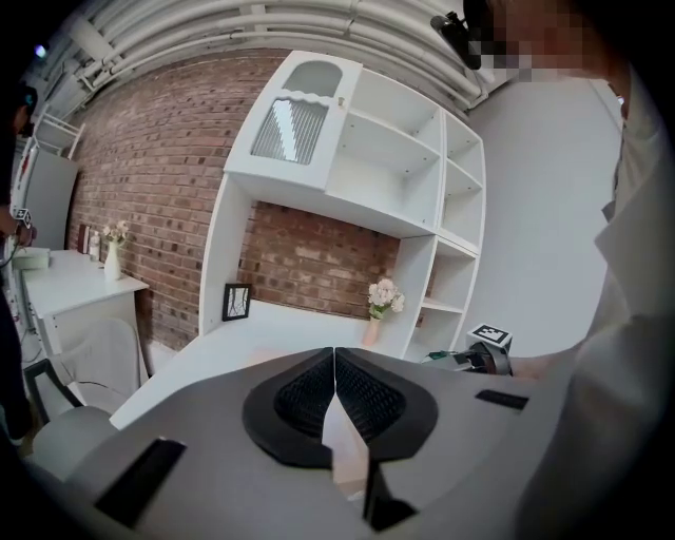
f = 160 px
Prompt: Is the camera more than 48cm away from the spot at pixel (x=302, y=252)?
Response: yes

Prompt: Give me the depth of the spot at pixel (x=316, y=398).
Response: Roughly 8cm from the viewpoint.

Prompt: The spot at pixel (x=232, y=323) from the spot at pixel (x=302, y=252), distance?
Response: Roughly 43cm.

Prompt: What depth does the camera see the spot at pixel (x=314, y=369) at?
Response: The spot at pixel (x=314, y=369) sits about 8cm away.

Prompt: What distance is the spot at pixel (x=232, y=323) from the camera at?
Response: The spot at pixel (x=232, y=323) sits about 55cm away.

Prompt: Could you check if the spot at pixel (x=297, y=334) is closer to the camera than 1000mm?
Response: yes

